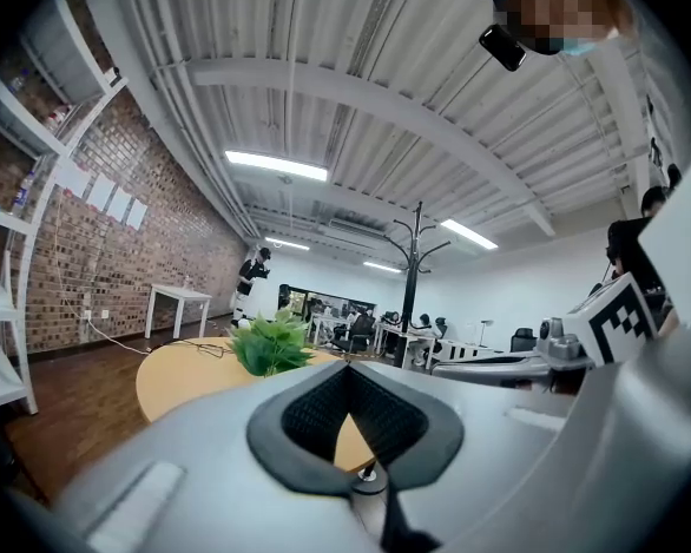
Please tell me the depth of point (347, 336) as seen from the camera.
about 394.2 cm
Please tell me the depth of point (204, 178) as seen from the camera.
about 218.2 cm
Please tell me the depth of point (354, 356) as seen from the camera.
about 384.1 cm
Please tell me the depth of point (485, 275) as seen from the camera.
about 321.7 cm
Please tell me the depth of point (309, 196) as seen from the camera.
about 261.5 cm
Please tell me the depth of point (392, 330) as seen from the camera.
about 381.5 cm
